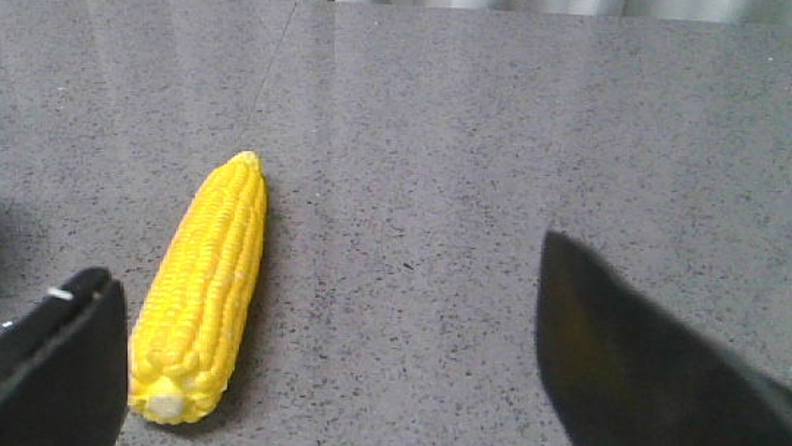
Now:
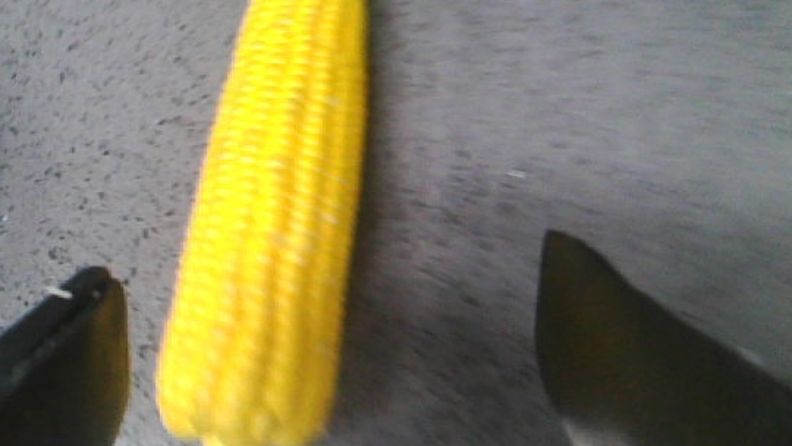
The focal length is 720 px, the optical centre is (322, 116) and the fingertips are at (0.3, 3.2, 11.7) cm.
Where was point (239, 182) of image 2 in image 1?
[187, 251]
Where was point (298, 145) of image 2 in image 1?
[224, 238]
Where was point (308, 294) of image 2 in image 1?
[225, 304]
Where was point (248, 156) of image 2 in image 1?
[194, 240]
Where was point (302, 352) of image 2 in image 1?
[219, 331]
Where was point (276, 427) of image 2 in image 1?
[198, 364]
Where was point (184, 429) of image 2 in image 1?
[141, 367]
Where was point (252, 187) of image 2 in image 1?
[195, 252]
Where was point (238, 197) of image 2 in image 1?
[186, 257]
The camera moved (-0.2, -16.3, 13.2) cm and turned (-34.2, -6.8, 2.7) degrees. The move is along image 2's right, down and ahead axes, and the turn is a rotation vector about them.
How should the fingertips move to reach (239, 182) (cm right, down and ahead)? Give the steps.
In image 1: (187, 251)
Lens distortion: small
With the camera's turn undone = (187, 251) rotated by (34.2, 6.8, -2.7) degrees = (266, -193)
Disparity in y = -193 - 182 = -375 px
Pixels from centre = -193 - 116 = -309 px
Depth = (focal length · move down - pixels from centre · move ahead) / disparity = (720 · (-16.3) - (-309) · 13.2) / (-375) = (-11736 - (-4078.8)) / (-375) = -7657.2 / (-375) = 20.4 cm
Right of the camera = (x - centre x) · depth / focal length = (239 - 322) · 20.4 / 720 = -2.4 cm
Down from the camera = (y - centre y) · depth / focal length = (182 - 116) · 20.4 / 720 = 1.9 cm
From the fingertips = (right, down, depth) - fingertips = (-2.4, 1.9, 20.4) - (0.3, 3.2, 11.7) = (-2.7, -1.3, 8.7) cm
Between the fingers? no
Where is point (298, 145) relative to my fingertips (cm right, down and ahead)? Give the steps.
In image 1: (224, 238)
Lens distortion: small
With the camera's turn undone = (224, 238) rotated by (34.2, 6.8, -2.7) degrees = (304, -210)
Disparity in y = -210 - 145 = -355 px
Pixels from centre = -210 - 116 = -326 px
Depth = (focal length · move down - pixels from centre · move ahead) / disparity = (720 · (-16.3) - (-326) · 13.2) / (-355) = (-11736 - (-4303.2)) / (-355) = -7432.8 / (-355) = 20.9 cm
Right of the camera = (x - centre x) · depth / focal length = (298 - 322) · 20.9 / 720 = -0.7 cm
Down from the camera = (y - centre y) · depth / focal length = (145 - 116) · 20.9 / 720 = 0.8 cm
From the fingertips = (right, down, depth) - fingertips = (-0.7, 0.8, 20.9) - (0.3, 3.2, 11.7) = (-1.0, -2.4, 9.2) cm
Between the fingers? no
